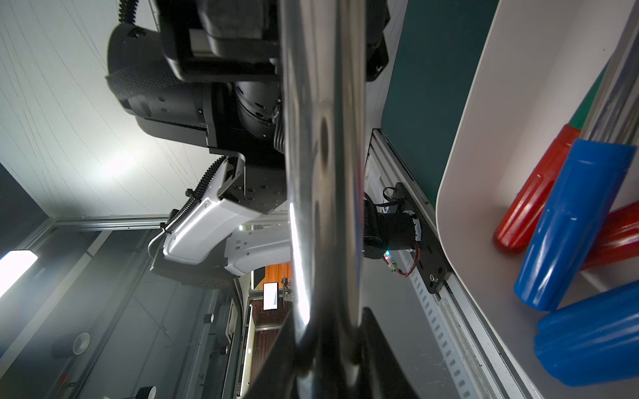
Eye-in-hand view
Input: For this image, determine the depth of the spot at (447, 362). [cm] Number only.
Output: 31.9
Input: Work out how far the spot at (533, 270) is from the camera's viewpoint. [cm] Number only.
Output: 15.8
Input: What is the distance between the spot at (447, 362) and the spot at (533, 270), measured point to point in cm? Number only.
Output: 23.8
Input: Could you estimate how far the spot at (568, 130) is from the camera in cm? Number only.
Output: 15.8
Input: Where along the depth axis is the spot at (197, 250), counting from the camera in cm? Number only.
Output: 29.8
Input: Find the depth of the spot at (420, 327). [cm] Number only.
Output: 38.4
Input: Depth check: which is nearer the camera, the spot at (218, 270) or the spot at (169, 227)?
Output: spot at (169, 227)
